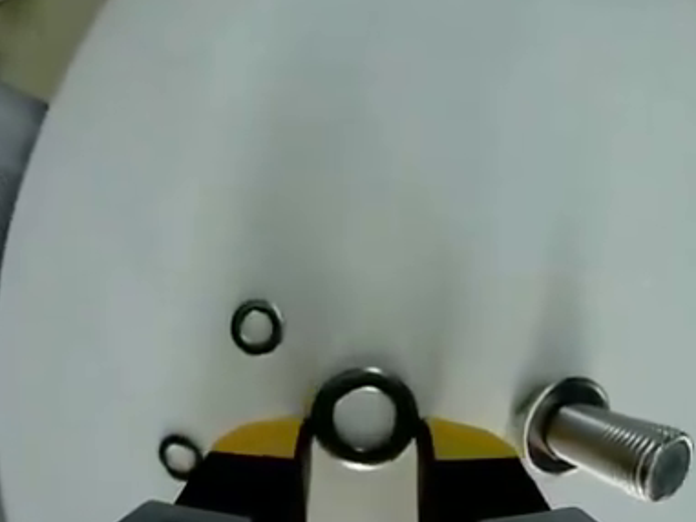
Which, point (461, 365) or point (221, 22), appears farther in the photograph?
point (221, 22)

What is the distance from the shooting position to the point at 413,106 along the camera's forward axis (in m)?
0.14

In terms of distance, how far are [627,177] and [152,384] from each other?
0.21 m

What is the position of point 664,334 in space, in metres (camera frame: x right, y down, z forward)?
(0.135, 0.032, 0.123)

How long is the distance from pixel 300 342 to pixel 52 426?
12.1 centimetres

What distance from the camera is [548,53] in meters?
0.15

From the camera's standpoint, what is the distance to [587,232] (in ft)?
0.43

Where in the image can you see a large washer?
(364, 417)

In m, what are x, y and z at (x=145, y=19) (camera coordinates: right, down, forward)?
(-0.108, -0.128, 0.156)

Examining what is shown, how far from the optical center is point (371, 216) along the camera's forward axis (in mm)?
134

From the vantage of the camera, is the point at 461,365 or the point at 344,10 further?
the point at 344,10

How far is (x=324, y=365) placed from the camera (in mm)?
125

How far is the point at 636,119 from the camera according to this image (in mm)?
141

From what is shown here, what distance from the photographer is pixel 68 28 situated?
3.189 ft

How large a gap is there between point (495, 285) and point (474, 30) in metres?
0.12

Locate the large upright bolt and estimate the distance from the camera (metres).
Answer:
[607, 448], 0.073 metres

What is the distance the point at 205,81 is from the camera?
146 millimetres

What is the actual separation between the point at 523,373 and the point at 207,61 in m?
0.18

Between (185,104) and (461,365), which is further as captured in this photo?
(185,104)
